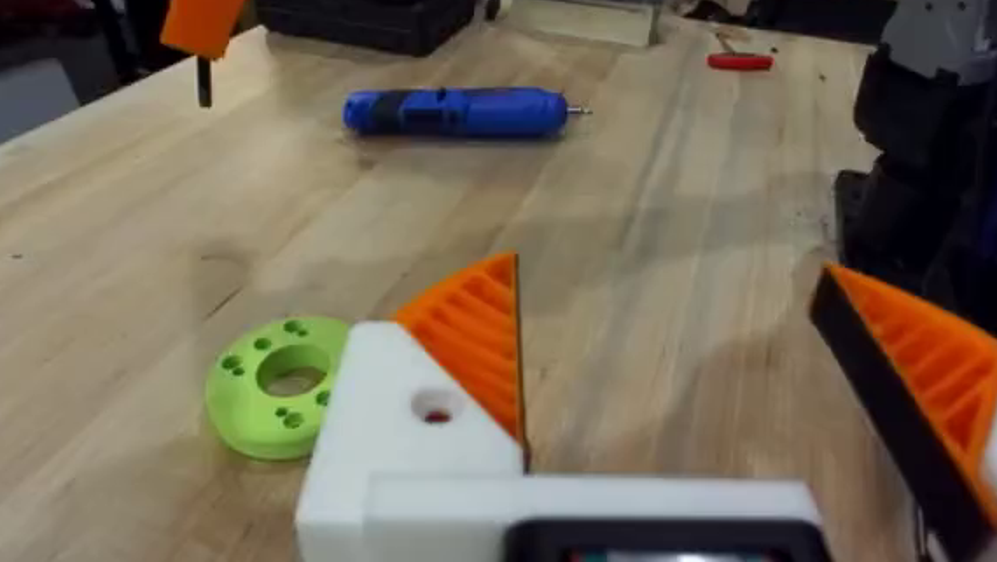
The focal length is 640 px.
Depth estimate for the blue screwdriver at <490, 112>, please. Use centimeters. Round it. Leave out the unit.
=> 58
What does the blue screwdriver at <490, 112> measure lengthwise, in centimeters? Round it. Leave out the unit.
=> 25
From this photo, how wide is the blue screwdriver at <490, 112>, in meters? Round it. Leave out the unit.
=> 0.04
